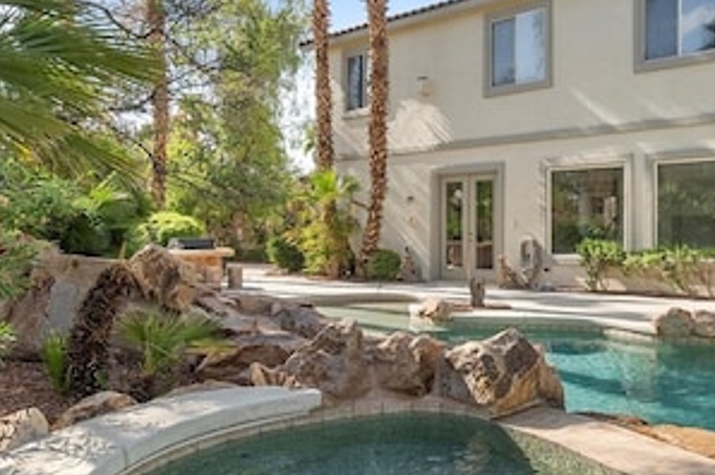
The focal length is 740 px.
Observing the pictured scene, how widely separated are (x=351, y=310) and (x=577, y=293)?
473 centimetres

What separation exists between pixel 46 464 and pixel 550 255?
13456 millimetres

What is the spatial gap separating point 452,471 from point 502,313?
708 centimetres

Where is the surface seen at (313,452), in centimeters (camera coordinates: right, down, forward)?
(-28, 156, 562)

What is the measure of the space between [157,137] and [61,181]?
10802mm

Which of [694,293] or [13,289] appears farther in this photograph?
[694,293]

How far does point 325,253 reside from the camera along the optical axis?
2023 cm

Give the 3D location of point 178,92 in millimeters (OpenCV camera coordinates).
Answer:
(-2625, -2243, 12205)

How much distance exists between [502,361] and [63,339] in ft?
13.2

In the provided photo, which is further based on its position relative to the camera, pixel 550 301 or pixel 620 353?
pixel 550 301

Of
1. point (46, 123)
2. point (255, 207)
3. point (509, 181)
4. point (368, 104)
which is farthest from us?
point (368, 104)

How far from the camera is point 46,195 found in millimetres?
6252

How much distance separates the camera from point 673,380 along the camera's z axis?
769 cm

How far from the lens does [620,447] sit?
4865mm

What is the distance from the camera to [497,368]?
6085mm

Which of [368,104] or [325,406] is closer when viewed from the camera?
[325,406]

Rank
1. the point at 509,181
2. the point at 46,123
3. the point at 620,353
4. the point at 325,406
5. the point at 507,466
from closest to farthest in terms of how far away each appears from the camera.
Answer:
the point at 46,123 < the point at 507,466 < the point at 325,406 < the point at 620,353 < the point at 509,181

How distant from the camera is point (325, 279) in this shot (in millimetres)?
19986

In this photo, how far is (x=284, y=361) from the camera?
7.59 metres

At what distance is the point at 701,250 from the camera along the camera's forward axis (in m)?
13.4

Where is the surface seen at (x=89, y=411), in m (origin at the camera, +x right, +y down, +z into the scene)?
(-1.86, 1.25, 5.92)

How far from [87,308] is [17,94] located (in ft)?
11.0

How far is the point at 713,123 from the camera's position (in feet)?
43.8
